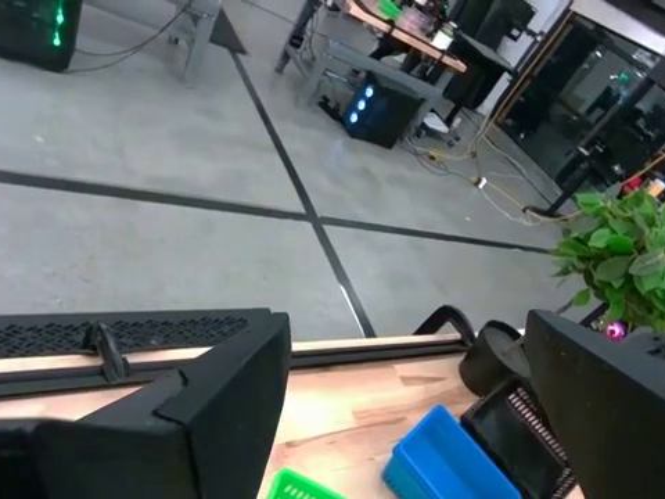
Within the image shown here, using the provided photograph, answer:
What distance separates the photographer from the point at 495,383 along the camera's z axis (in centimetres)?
72.7

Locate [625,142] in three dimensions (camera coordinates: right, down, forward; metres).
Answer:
(2.697, -0.990, 3.913)

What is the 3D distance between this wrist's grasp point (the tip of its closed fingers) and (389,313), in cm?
209.0

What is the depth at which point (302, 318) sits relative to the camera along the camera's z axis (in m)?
1.85

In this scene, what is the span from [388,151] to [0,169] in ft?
8.66

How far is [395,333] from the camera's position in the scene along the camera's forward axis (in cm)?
208.0

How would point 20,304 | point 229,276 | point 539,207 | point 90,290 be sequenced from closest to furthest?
1. point 20,304
2. point 90,290
3. point 229,276
4. point 539,207

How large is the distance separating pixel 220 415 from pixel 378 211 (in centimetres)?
281.8

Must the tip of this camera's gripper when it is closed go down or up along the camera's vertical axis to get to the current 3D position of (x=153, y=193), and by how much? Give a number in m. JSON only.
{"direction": "up", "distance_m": 0.255}

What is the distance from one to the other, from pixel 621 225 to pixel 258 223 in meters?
1.75

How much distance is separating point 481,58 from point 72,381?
14.259ft

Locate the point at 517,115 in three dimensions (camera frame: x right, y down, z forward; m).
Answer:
(2.129, -1.538, 5.008)

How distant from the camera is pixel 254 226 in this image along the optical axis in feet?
6.93

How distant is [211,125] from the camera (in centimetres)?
257.5

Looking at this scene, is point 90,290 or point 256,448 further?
point 90,290

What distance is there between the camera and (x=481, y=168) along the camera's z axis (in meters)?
4.65

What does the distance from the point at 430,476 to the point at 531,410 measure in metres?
0.24

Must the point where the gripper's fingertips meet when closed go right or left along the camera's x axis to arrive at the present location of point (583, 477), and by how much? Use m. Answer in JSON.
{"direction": "right", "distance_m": 0.028}

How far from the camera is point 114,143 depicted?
2051 mm

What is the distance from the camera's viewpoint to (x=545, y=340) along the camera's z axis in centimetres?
9.3

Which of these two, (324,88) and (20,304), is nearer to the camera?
(20,304)

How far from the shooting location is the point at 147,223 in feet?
5.90

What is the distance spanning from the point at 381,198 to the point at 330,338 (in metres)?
1.39

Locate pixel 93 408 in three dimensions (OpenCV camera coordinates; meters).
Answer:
(-0.239, 0.160, 0.466)

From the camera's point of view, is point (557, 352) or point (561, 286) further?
point (561, 286)

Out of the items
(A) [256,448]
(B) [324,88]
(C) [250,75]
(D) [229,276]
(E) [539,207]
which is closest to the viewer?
(A) [256,448]

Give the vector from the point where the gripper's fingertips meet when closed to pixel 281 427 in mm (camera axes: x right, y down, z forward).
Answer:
(-79, 196, 440)
